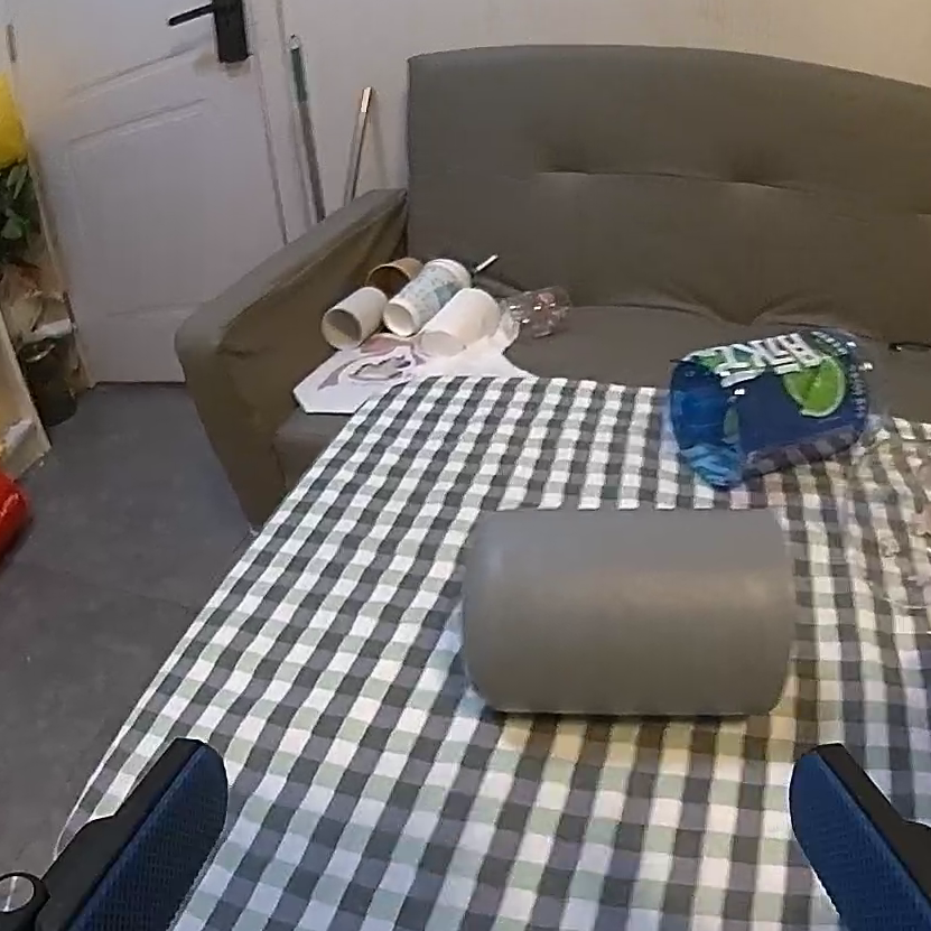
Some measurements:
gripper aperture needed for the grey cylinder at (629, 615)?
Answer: About 7 centimeters
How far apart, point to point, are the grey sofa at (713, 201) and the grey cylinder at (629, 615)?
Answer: About 98 centimeters
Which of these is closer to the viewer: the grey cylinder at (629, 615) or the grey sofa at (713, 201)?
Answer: The grey cylinder
